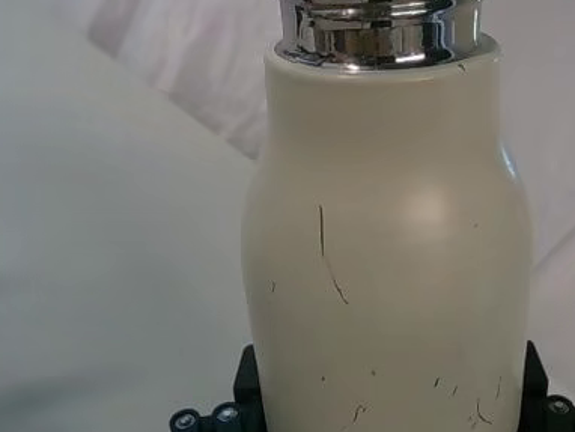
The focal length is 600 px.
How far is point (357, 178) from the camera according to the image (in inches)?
4.44

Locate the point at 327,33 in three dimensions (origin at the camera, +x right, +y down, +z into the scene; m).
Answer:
(0.007, -0.034, 0.108)

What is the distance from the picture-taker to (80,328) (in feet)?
1.16

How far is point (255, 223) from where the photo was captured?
0.438 ft

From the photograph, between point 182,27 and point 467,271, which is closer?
point 467,271

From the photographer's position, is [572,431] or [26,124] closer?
[572,431]

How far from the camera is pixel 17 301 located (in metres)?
0.35

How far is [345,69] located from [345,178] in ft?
0.07

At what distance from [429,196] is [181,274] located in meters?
0.33

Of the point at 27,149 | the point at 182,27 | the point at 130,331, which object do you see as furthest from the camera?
the point at 182,27

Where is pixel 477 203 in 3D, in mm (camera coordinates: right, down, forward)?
(38, -2, 116)

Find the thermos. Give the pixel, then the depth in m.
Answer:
(389, 280), 0.117 m

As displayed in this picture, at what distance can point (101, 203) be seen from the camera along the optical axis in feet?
1.48

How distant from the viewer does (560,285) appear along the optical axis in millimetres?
525

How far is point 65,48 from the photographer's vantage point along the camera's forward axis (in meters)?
0.62

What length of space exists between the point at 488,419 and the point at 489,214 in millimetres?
53

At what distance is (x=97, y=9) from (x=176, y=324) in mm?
481

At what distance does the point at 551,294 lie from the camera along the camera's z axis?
531 mm
